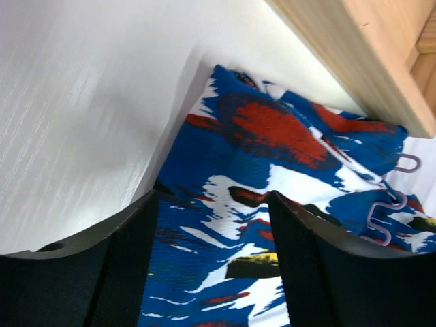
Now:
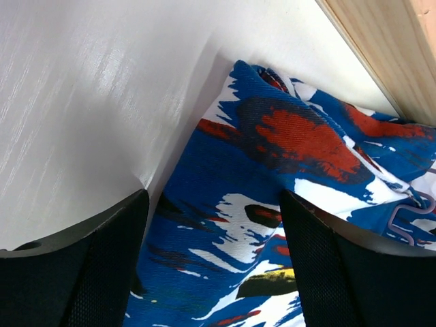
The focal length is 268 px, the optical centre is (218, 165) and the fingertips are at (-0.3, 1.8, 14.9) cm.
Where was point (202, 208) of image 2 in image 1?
[191, 189]
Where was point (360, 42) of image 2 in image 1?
[322, 52]
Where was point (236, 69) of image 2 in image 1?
[215, 72]
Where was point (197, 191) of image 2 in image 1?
[187, 174]
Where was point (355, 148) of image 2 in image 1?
[323, 139]
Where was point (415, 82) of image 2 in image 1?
[371, 82]
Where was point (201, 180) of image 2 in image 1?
[189, 164]
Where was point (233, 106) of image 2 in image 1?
[213, 101]
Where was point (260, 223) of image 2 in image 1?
[242, 203]
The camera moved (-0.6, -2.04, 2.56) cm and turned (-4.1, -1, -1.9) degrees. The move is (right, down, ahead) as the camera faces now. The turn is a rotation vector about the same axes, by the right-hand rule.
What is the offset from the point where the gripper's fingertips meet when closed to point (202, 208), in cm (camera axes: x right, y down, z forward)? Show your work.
In image 1: (191, 189)
Lens distortion: small
Corrected for the turn = (191, 189) rotated by (4.1, 1, 1.9) degrees = (195, 169)
Disparity in y = 169 − 208 = -39 px
Pixels from centre = 169 − 165 = 4 px
Depth = (focal length × move down − pixels from centre × move ahead) / disparity = (268 × (-2.04) − 4 × 2.56) / (-39) = (-546.72 − 10.24) / (-39) = -556.96 / (-39) = 14.3 cm
Right of the camera = (x − centre x) × depth / focal length = (202 − 218) × 14.3 / 268 = -0.9 cm
Down from the camera = (y − centre y) × depth / focal length = (208 − 165) × 14.3 / 268 = 2.3 cm
Offset = (right, down, depth) − fingertips = (-0.9, 2.3, 14.3) − (-0.3, 1.8, 14.9) = (-0.6, 0.5, -0.6) cm
Would the fingertips close on that exact spot? yes
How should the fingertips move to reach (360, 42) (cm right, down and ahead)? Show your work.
In image 1: (322, 52)
Lens distortion: small
Corrected for the turn = (322, 52) rotated by (4.1, 1, 1.9) degrees = (335, 32)
Disparity in x = 335 − 360 = -25 px
Pixels from centre = 335 − 218 = 117 px
Depth = (focal length × move right − pixels from centre × move ahead) / disparity = (268 × (-0.6) − 117 × 2.56) / (-25) = (-160.8 − 299.52) / (-25) = -460.32 / (-25) = 18.4 cm
Right of the camera = (x − centre x) × depth / focal length = (360 − 218) × 18.4 / 268 = 9.7 cm
Down from the camera = (y − centre y) × depth / focal length = (42 − 165) × 18.4 / 268 = -8.4 cm
Offset = (right, down, depth) − fingertips = (9.7, -8.4, 18.4) − (-0.3, 1.8, 14.9) = (10.0, -10.2, 3.5) cm
Would the fingertips close on that exact spot? no
